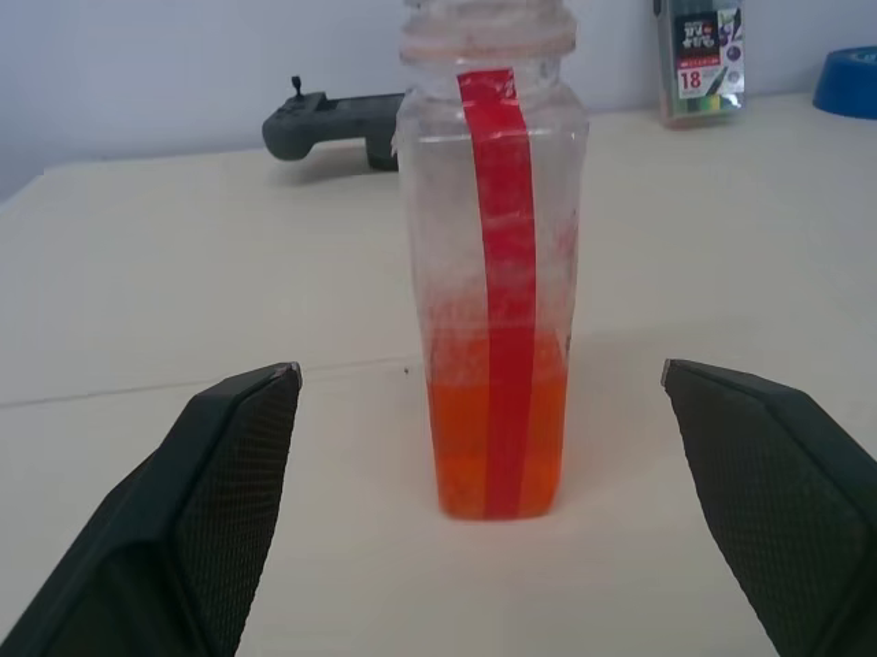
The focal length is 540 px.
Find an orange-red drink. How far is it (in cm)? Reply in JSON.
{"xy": [466, 438], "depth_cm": 16.7}
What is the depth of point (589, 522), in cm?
18.1
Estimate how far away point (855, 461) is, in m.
0.06
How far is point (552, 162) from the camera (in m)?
0.13
